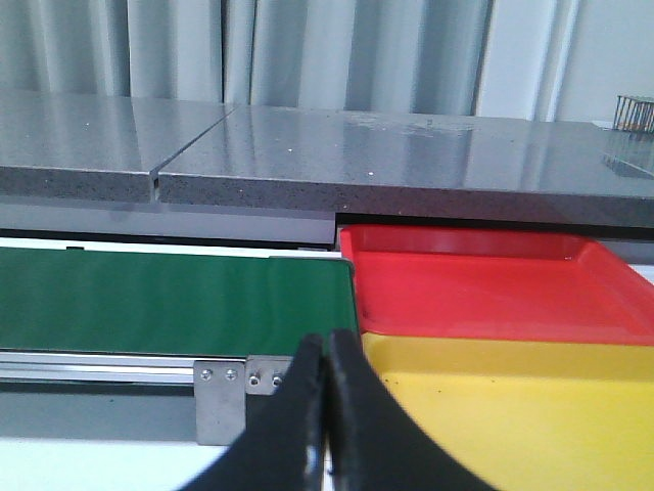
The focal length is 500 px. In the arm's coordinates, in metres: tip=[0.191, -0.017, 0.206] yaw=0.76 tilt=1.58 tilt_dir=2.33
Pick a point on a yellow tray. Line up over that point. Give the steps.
Yellow tray: at (550, 416)
Going straight down, the gripper lands: below the picture
Error right in the picture ≈ 0.166 m
Error up in the picture ≈ 0.215 m
Picture right, in the arm's axes = (cos(yaw), sin(yaw)) = (cos(0.76), sin(0.76)) = (0.725, 0.689)
Picture up, in the arm's axes = (-sin(yaw), cos(yaw)) = (-0.689, 0.725)
Move = error right × picture right + error up × picture up = 0.166 × (0.725, 0.689) + 0.215 × (-0.689, 0.725) = (-0.028, 0.270) m
New position = tip + move = (0.191, -0.017) + (-0.028, 0.270) = (0.163, 0.253) m
Length of the move = √((-0.028)² + 0.270²) = 0.271 m
Lined up before the move (within 0.02 m)? 0.271 ≥ 0.02, so no
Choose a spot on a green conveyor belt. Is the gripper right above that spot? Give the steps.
Green conveyor belt: at (68, 301)
Going straight down, the gripper lands: below the picture
Error right in the picture ≈ -0.194 m
Error up in the picture ≈ 0.238 m
Picture right, in the arm's axes = (cos(yaw), sin(yaw)) = (cos(0.76), sin(0.76)) = (0.725, 0.689)
Picture up, in the arm's axes = (-sin(yaw), cos(yaw)) = (-0.689, 0.725)
Move = error right × picture right + error up × picture up = -0.194 × (0.725, 0.689) + 0.238 × (-0.689, 0.725) = (-0.305, 0.039) m
New position = tip + move = (0.191, -0.017) + (-0.305, 0.039) = (-0.114, 0.022) m
Length of the move = √((-0.305)² + 0.039²) = 0.307 m
Lined up (within 0.02 m)? 0.307 ≥ 0.02, so no
